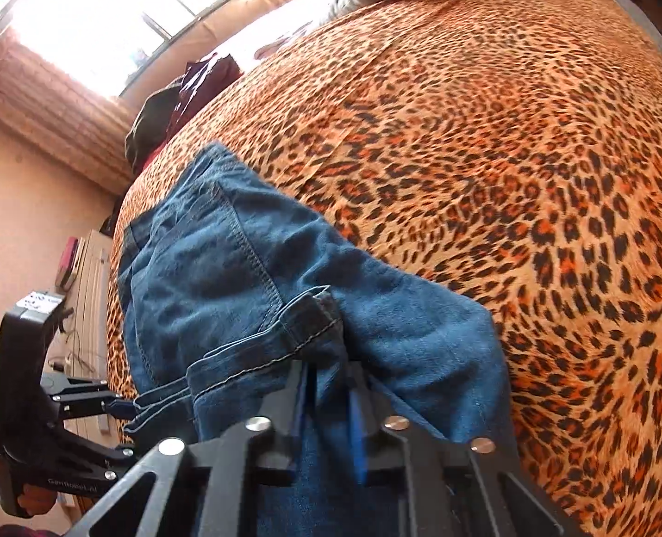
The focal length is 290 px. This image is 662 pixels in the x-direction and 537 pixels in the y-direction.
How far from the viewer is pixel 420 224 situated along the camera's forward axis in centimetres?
18.0

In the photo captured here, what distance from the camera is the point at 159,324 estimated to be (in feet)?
0.636

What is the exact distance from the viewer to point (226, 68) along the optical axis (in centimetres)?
71.9

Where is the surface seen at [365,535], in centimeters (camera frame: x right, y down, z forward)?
(1.8, 12.4, 8.8)

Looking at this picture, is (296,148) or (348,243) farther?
(296,148)

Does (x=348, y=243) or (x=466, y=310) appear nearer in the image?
(x=466, y=310)

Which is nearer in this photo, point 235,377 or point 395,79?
point 235,377

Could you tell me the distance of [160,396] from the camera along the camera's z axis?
0.165m

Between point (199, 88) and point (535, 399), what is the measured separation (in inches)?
40.92

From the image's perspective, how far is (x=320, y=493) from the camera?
0.101m

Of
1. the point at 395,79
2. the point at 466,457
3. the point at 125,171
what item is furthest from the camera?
the point at 125,171

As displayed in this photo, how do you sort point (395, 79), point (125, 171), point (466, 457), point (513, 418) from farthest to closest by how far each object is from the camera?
1. point (125, 171)
2. point (395, 79)
3. point (513, 418)
4. point (466, 457)

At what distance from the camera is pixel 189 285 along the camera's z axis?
7.89 inches

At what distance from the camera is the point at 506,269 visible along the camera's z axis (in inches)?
5.57

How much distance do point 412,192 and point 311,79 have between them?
25.1 centimetres

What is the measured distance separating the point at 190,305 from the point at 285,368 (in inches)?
4.24

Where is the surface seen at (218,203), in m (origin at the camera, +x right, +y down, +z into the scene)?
(-0.096, -0.058, 0.226)

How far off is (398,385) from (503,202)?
0.132 m

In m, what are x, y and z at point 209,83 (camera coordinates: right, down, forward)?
(-0.384, -0.617, 0.723)

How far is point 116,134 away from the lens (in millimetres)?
1834

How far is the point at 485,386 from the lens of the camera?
0.102m

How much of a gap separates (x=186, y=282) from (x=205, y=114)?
1.498ft

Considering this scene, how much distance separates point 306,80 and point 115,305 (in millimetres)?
416
